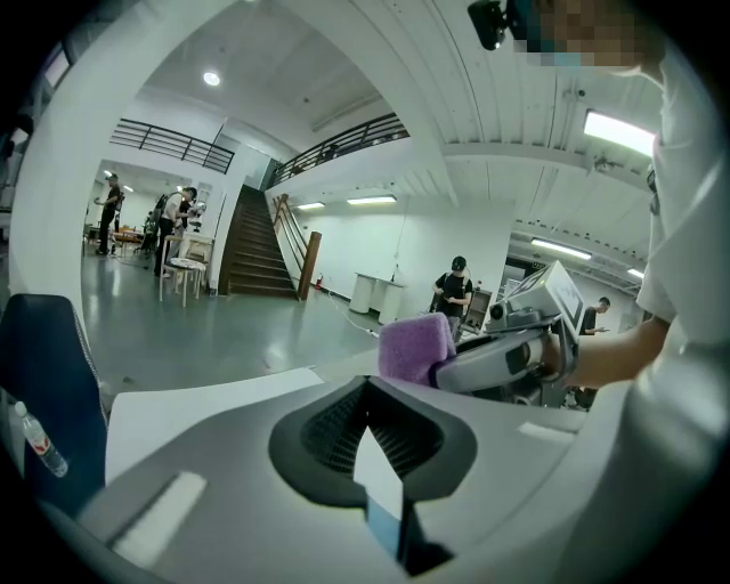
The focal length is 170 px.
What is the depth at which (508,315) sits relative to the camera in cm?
15.9

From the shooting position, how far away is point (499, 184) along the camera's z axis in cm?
196.9

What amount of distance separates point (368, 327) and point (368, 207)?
9.461ft

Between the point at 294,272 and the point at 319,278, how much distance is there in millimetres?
1078

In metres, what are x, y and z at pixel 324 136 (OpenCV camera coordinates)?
(-1.561, -5.952, 5.256)

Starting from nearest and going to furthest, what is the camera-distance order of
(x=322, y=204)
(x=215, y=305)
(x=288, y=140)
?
1. (x=215, y=305)
2. (x=322, y=204)
3. (x=288, y=140)

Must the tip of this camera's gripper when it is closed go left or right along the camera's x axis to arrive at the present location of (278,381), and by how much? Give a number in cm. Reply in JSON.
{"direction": "left", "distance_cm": 28.1}

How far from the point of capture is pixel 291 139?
5.049 meters

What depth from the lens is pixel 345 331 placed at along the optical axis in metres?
2.199

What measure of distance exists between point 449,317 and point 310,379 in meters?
2.080

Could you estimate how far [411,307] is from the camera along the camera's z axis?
319.0 cm

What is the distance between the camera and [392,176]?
8.681ft

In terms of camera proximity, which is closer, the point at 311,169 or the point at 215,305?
the point at 215,305

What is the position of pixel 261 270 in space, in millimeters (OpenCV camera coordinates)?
(-1908, -352, 2901)

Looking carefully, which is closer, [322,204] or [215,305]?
[215,305]

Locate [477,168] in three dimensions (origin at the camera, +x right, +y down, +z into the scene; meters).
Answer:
(1.576, -1.710, 1.861)

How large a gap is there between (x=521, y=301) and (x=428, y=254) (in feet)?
10.341

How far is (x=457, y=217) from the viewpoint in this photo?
2.772m

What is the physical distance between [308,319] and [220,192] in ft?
10.340

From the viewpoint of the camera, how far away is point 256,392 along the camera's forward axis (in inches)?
15.63

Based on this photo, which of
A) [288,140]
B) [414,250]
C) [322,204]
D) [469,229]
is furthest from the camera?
[288,140]

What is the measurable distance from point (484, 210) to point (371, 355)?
3.011 metres

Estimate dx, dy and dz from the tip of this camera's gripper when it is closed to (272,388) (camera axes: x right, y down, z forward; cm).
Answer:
(-28.6, 24.3, 32.9)

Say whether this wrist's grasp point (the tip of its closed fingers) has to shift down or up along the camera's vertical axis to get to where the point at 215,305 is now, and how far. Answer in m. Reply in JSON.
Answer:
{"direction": "down", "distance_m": 0.127}

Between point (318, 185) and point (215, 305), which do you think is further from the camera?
point (318, 185)

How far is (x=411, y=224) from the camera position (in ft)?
10.780

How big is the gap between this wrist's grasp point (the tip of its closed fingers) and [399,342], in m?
0.045
